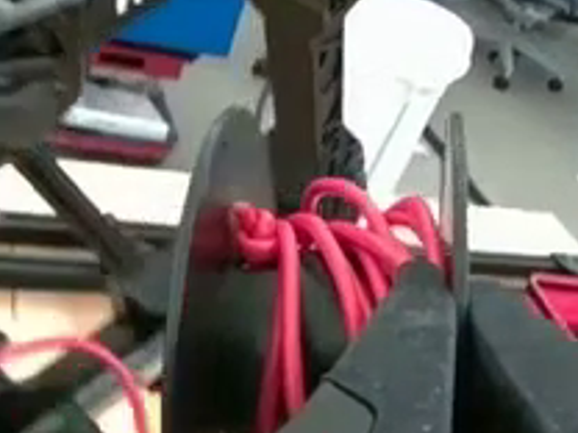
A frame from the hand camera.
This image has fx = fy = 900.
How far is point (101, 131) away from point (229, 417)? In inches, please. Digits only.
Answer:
86.5
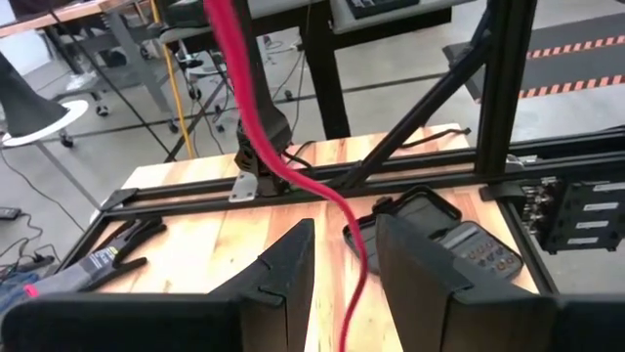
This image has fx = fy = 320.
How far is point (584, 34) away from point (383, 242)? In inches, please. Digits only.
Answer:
126.5
